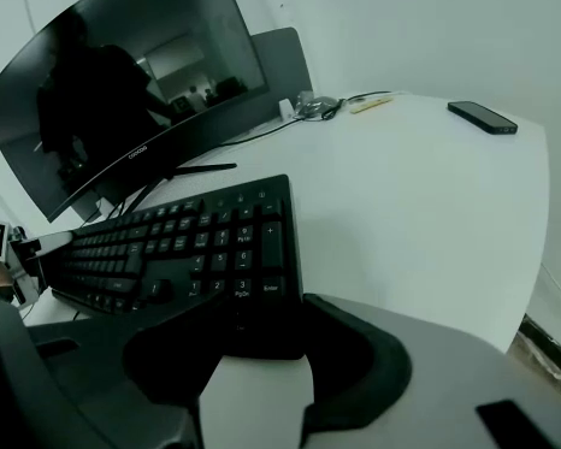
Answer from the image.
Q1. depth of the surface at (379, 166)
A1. 21.9 cm.

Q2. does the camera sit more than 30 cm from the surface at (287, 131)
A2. Yes.

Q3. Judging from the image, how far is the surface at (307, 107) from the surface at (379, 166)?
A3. 31.6 cm.

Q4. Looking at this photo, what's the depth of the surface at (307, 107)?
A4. 42.5 cm.

